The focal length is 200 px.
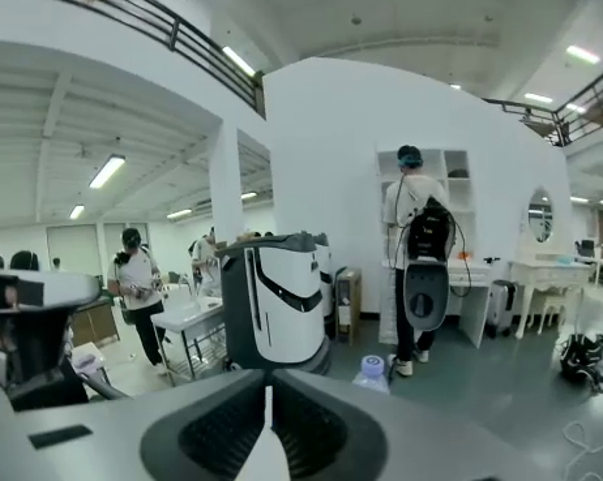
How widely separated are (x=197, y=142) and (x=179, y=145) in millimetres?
280

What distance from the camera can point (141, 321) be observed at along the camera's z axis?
1401mm

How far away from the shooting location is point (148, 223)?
4572mm

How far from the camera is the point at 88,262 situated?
3418 millimetres

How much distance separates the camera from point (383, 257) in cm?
201.0

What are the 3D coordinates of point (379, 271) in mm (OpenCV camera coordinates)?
(886, 336, 2187)

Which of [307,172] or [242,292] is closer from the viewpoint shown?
[242,292]

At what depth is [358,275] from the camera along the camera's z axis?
1977mm

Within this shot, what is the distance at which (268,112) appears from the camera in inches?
104.59

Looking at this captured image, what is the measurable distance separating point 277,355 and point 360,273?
1365 millimetres

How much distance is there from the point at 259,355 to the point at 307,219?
171.2 cm

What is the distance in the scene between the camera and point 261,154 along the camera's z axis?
279.0 centimetres

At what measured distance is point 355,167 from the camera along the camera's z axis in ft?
7.38

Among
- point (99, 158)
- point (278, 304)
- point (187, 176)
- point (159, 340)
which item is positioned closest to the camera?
point (278, 304)

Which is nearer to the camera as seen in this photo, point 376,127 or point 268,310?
point 268,310

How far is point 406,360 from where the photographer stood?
1238 millimetres

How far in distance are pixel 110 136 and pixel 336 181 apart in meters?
2.80

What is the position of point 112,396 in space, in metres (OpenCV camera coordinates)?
(-0.519, 0.425, 0.286)

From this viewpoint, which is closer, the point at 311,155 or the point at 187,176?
the point at 311,155

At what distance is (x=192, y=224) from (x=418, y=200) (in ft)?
16.78

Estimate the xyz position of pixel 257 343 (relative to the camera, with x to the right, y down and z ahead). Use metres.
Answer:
(-0.276, 0.676, 1.153)

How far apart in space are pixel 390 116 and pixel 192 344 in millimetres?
3057

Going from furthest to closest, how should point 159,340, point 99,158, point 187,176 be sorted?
point 187,176 → point 99,158 → point 159,340
